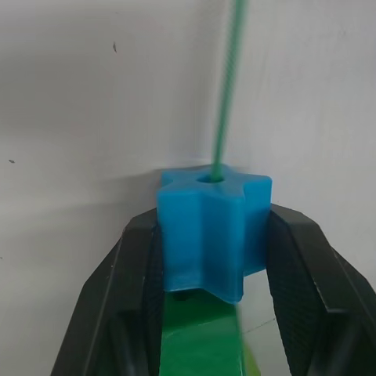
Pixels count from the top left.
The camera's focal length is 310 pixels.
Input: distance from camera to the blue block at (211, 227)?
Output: ~3.2 in
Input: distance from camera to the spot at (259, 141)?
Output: ~4.1 in
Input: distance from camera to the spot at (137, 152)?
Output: ~3.9 in
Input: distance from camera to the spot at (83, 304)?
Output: ~2.5 in
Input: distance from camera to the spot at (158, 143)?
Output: ~3.9 in
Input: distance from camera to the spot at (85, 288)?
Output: ~2.6 in
